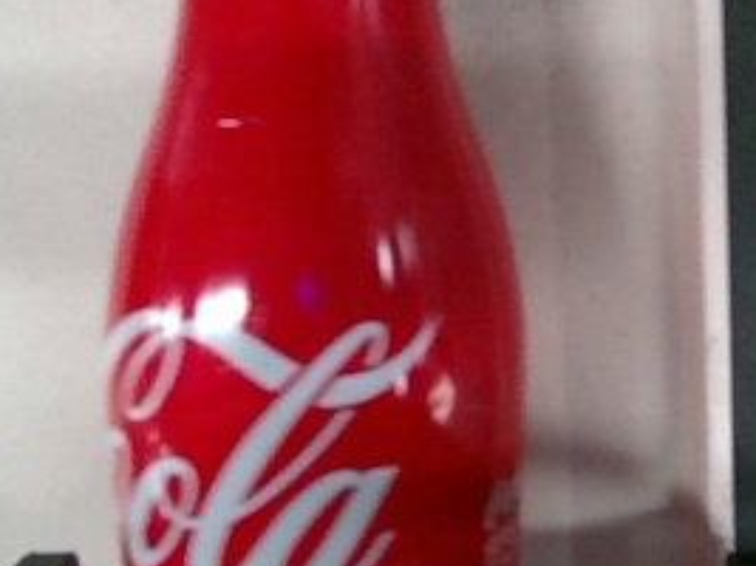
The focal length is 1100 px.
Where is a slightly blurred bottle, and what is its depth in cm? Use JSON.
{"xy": [312, 341], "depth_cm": 11.8}
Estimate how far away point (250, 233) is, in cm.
11.8
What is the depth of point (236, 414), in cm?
11.8
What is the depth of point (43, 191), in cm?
17.5
